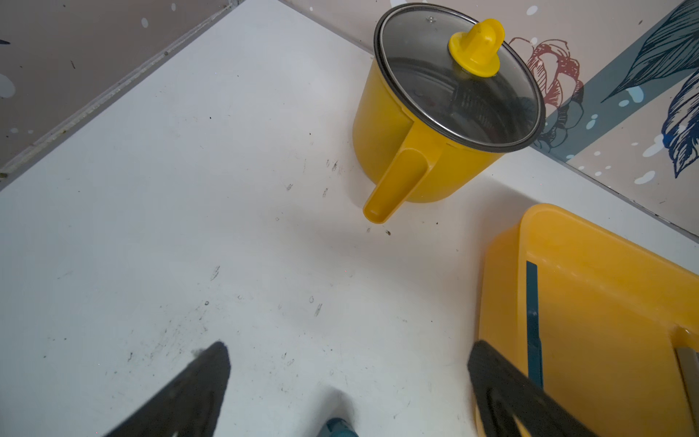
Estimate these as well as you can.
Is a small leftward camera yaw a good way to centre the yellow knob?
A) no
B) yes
A
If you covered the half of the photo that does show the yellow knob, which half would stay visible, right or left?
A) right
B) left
B
